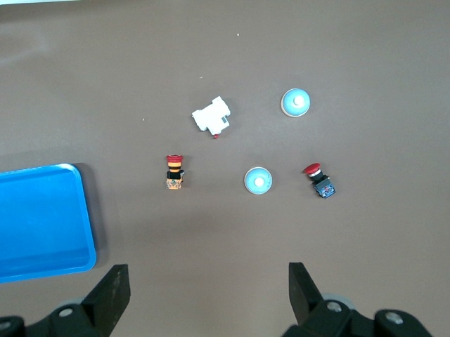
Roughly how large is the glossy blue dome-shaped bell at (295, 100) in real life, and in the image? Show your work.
True span ≈ 6.1 cm
Edge pixels: (295, 88), (295, 116)
Apparent span = 116 − 88 = 28 px
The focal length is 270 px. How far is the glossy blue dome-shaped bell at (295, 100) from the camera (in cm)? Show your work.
Depth = focal length × true span / apparent span = 270 × 6.1 / 28 = 58.8 cm
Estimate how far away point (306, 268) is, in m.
0.661
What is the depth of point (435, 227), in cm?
64.1
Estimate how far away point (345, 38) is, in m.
0.611
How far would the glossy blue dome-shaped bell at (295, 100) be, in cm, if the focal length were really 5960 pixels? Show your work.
Depth = focal length × true span / apparent span = 5960 × 6.1 / 28 = 1298.4 cm
